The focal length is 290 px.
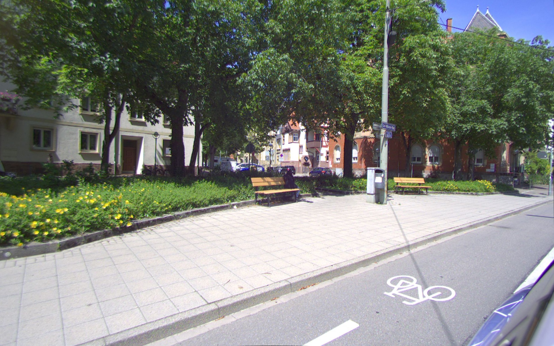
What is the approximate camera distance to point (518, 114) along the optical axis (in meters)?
20.0

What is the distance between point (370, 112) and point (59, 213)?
13219mm

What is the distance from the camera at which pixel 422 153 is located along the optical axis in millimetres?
35687

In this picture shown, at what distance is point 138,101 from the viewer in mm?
10834

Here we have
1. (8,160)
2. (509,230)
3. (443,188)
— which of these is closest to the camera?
(509,230)

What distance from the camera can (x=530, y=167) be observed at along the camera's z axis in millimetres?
34276

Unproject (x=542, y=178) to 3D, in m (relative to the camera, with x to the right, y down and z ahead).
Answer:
(31.54, 1.03, 33.51)

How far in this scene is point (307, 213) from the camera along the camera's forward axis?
306 inches

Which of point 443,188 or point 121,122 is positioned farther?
point 121,122

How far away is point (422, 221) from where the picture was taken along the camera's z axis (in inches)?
300

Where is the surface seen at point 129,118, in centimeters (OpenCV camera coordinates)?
(-1271, -435, 2540)

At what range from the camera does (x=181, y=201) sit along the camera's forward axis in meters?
6.88

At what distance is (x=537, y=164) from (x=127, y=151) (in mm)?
45171

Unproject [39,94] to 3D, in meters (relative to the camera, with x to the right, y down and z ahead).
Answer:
(-14.36, -4.44, 17.59)

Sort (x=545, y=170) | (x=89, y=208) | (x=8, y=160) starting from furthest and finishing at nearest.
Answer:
(x=545, y=170) → (x=8, y=160) → (x=89, y=208)

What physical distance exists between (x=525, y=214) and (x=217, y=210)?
10956 mm

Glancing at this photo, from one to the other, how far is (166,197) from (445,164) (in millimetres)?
36718

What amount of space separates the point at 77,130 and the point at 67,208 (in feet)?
71.4

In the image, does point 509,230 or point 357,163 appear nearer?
point 509,230

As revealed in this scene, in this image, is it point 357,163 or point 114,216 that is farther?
point 357,163

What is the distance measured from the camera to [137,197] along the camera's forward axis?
6.03 meters

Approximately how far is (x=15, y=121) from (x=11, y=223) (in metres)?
21.0

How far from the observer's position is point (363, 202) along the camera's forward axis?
10.6 metres
